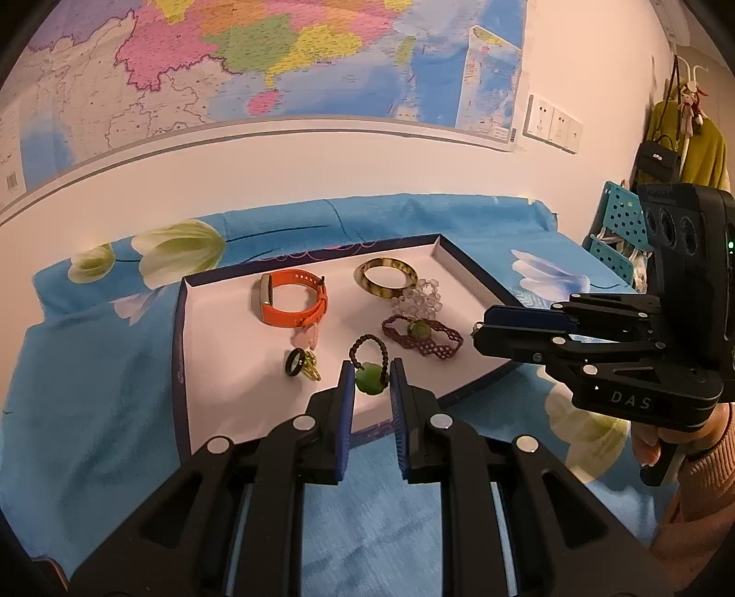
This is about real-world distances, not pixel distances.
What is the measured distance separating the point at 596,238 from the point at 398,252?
91.1 centimetres

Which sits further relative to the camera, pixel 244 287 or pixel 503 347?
pixel 244 287

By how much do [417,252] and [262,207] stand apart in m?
0.200

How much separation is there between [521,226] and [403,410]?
54.0cm

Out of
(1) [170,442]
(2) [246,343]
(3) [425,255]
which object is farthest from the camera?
(3) [425,255]

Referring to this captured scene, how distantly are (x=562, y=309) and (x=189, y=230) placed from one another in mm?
369

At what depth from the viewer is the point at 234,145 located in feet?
0.862

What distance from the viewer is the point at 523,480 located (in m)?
0.052

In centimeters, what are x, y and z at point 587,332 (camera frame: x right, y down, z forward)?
(14.1, 2.3, 14.2)

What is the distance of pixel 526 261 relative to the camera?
0.378 m

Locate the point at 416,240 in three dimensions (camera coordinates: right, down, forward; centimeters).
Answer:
(5.5, -6.6, 33.0)

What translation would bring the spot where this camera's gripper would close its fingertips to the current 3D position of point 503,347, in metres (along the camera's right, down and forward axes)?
(0.072, -0.007, 0.009)

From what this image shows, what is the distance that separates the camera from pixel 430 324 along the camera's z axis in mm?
244

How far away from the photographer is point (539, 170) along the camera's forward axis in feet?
1.620

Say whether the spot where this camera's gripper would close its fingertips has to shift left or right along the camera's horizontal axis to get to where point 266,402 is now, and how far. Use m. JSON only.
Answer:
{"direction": "left", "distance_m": 0.072}

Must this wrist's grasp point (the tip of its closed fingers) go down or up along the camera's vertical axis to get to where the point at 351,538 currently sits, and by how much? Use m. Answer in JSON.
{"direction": "down", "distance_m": 0.102}

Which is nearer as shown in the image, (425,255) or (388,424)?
(388,424)

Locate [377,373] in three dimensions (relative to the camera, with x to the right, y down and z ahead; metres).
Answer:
(0.004, 0.035, 0.125)

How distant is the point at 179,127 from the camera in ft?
0.710

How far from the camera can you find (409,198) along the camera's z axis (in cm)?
39.6

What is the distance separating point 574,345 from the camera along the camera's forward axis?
0.108m

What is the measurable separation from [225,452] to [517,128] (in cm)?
58.1

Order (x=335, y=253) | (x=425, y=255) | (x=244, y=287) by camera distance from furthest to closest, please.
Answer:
1. (x=425, y=255)
2. (x=335, y=253)
3. (x=244, y=287)

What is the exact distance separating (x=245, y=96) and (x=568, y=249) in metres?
0.584

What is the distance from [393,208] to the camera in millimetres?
386

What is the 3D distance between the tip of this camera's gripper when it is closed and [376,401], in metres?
0.073

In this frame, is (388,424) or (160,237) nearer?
(388,424)
